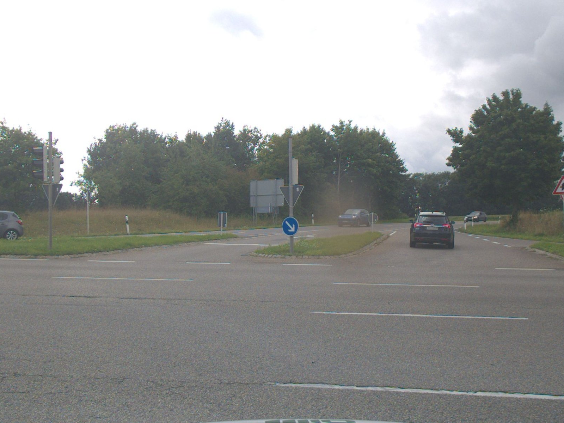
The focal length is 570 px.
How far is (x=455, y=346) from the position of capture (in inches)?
249

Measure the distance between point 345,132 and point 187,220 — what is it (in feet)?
102

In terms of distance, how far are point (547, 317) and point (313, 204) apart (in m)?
54.3

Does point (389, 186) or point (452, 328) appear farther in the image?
point (389, 186)

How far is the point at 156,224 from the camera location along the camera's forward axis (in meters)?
42.6

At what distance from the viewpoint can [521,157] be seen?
43.8 meters

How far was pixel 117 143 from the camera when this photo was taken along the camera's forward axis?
62732mm

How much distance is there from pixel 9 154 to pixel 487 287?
35.3 meters

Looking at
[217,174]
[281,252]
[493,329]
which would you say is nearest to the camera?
[493,329]

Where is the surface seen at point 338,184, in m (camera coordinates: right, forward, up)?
(6.98, 70.64, 3.21)

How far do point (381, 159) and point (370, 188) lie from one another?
4068 millimetres

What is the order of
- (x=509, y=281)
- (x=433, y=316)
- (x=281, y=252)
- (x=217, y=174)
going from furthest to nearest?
1. (x=217, y=174)
2. (x=281, y=252)
3. (x=509, y=281)
4. (x=433, y=316)

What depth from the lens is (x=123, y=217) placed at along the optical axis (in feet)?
136

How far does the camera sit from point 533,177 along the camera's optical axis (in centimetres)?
4486

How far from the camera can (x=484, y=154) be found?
149ft

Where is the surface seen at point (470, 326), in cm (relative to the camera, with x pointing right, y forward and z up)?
(245, 742, -142)

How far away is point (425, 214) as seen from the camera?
913 inches

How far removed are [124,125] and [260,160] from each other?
16671mm

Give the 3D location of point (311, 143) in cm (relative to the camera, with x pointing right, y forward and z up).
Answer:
(368, 7180, 822)

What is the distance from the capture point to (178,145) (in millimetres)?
64310

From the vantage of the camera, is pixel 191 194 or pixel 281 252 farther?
pixel 191 194

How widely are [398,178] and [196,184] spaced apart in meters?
35.8

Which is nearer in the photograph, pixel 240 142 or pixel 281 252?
pixel 281 252
